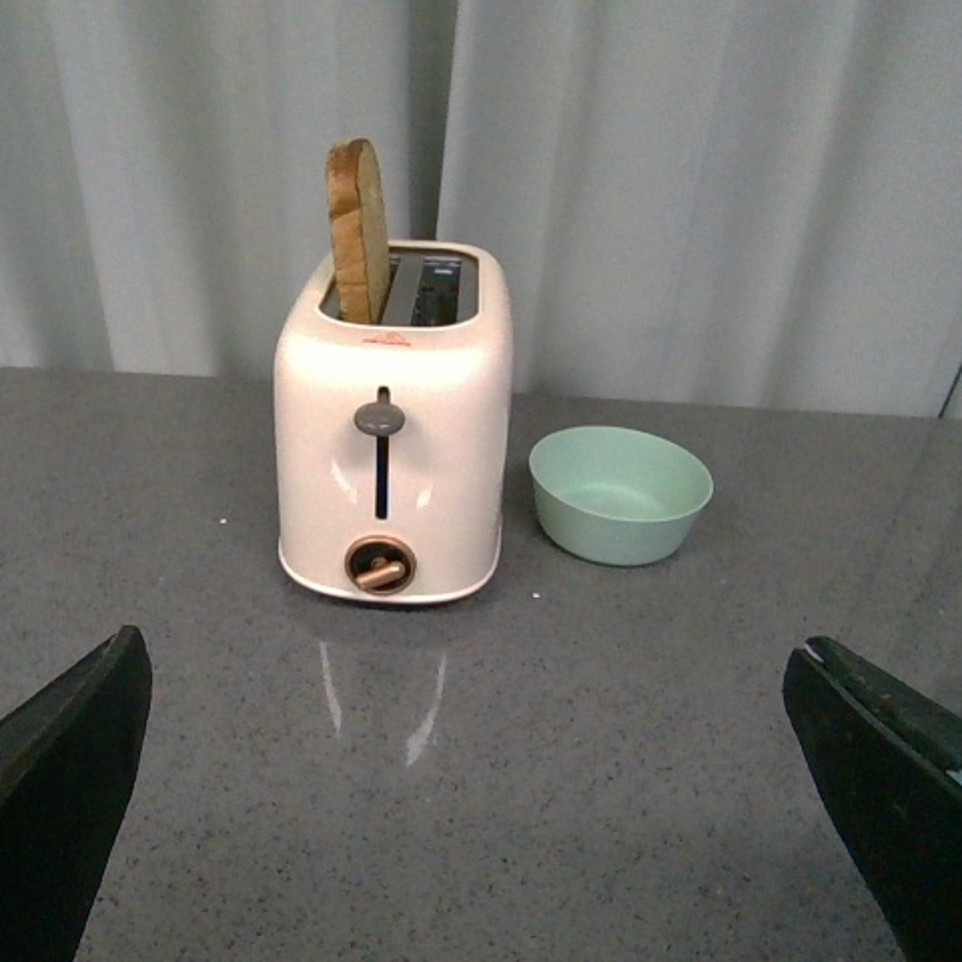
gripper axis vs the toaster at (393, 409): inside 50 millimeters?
nope
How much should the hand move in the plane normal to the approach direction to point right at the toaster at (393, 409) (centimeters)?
Go 0.7 centimeters to the left and 8.7 centimeters down.
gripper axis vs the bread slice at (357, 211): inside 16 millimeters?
nope
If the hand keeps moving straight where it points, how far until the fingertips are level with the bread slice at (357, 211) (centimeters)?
Roughly 36.5 centimeters.
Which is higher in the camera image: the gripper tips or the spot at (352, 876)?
The gripper tips are higher in the camera image.
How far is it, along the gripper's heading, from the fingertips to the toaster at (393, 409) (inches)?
Still 10.7 inches.
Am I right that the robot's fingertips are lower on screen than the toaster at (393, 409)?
Yep.
